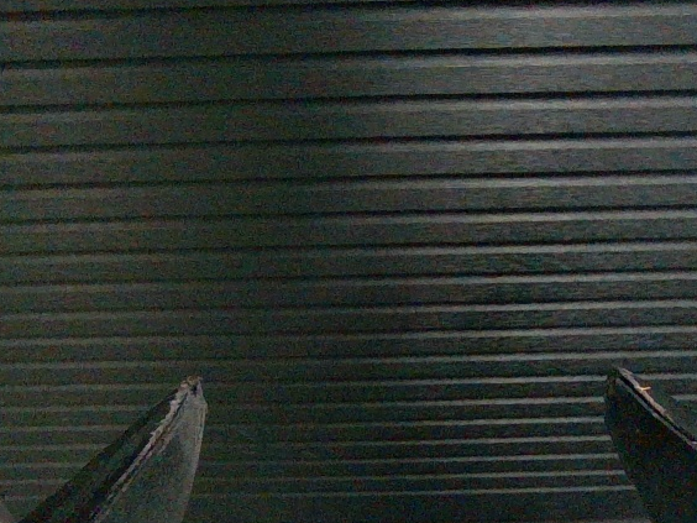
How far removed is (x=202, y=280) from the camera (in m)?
0.322

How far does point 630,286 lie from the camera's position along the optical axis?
322mm

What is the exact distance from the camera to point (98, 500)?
0.224 ft

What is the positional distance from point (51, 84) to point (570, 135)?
0.921ft

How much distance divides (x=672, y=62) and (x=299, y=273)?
0.237m

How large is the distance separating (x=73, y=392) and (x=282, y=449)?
0.543ft

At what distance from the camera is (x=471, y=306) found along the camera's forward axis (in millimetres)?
328

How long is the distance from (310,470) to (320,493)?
2.9cm

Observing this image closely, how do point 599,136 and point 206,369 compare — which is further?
point 206,369

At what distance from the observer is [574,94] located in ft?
0.874

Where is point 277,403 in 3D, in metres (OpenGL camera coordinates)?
(-0.054, -0.108, -0.375)

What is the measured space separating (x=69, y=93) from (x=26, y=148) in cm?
4.5

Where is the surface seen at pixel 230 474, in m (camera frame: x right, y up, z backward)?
(-0.103, -0.187, -0.432)

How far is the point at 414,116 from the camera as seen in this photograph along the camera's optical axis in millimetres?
268

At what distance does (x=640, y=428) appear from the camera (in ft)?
0.278

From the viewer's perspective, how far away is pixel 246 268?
0.317 m

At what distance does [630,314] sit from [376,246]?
0.182 metres

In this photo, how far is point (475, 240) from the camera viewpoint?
0.305 m

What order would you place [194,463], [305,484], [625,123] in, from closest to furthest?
[194,463], [625,123], [305,484]

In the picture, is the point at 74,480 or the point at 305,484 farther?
the point at 305,484

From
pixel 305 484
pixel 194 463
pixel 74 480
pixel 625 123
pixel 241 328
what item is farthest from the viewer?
pixel 305 484

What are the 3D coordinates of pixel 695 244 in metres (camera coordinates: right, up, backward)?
(0.219, 0.011, -0.308)
